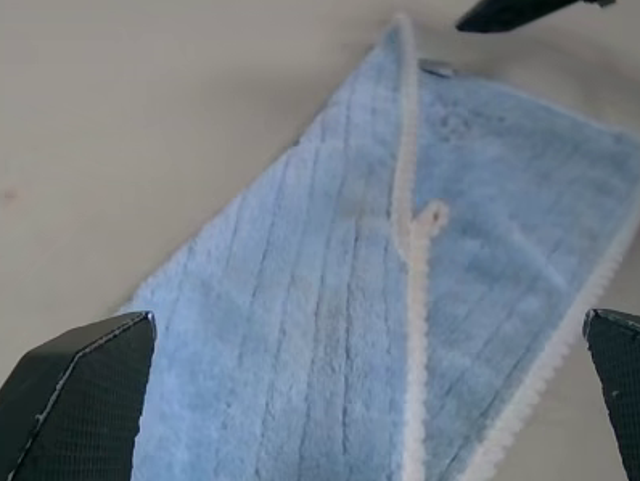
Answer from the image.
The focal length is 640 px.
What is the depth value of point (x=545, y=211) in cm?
approx. 27.2 centimeters
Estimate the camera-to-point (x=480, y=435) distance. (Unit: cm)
approx. 18.2 centimeters
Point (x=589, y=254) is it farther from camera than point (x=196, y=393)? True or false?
true
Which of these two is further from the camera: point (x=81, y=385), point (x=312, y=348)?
point (x=312, y=348)
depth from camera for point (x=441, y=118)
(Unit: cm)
approx. 32.9 centimeters
